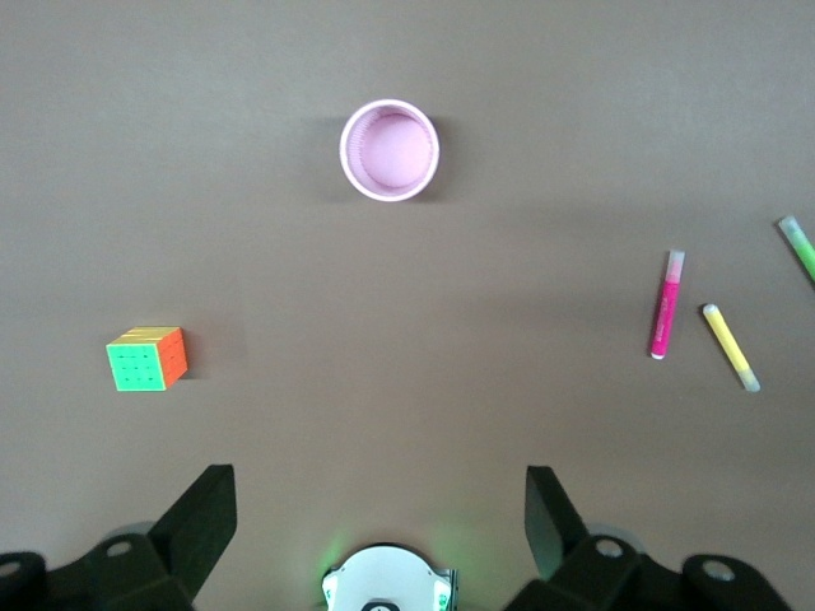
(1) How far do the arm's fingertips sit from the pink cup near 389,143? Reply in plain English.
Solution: 44.2 cm.
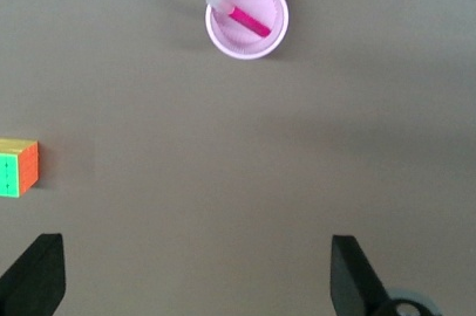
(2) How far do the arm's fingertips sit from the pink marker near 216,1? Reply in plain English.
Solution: 35.3 cm.
